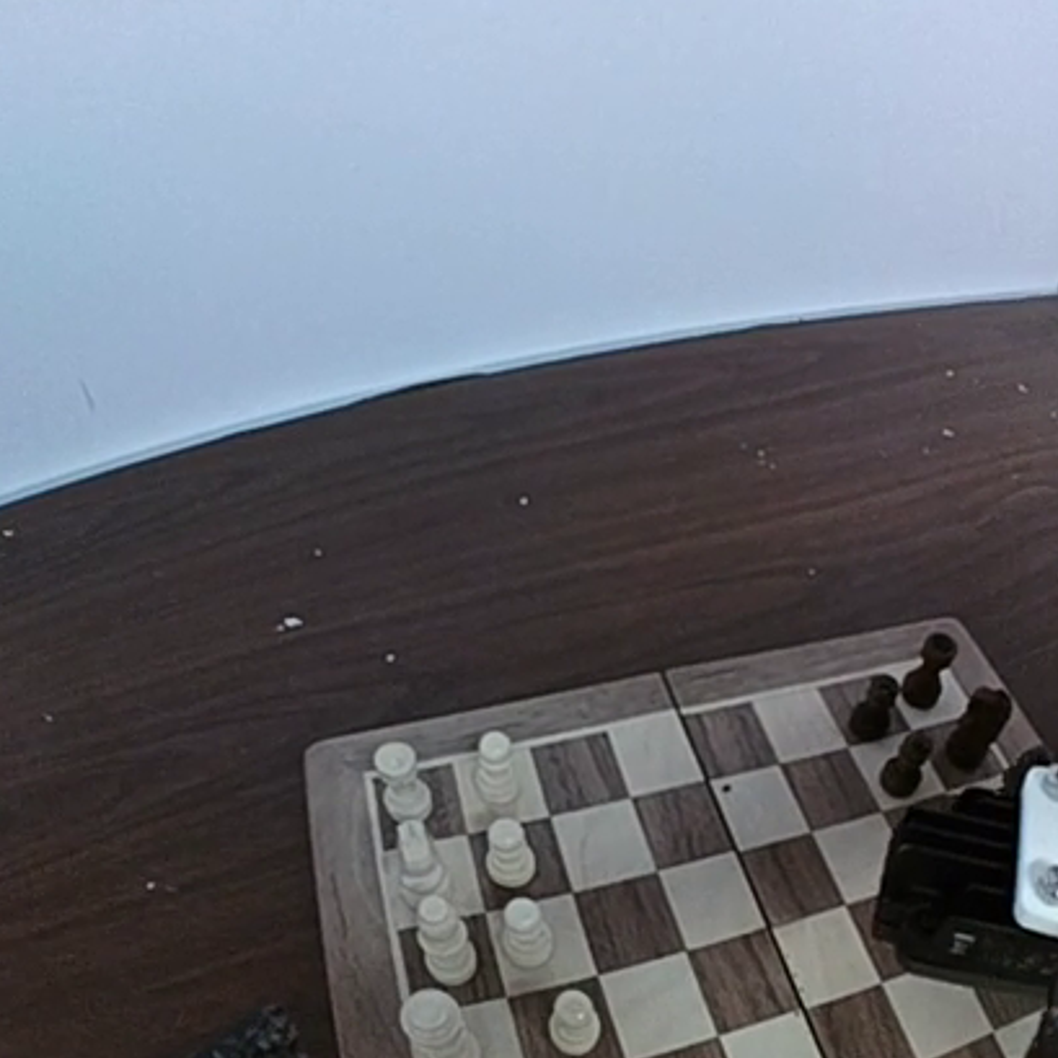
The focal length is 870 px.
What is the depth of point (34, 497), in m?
0.435
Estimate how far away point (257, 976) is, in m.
0.268
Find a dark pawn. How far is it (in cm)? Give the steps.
Location: (924, 684)
Edge pixels: (914, 704), (948, 634)
Size in the image = sqrt((948 - 914)**2 + (704 - 634)**2) = 78 px
Actual size ~ 3.2 cm
Depth = focal length * actual size / size in the image = 870 * 3.2 / 78 = 35.7 cm
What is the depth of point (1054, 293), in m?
0.786
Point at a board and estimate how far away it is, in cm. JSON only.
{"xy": [704, 813], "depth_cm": 30.4}
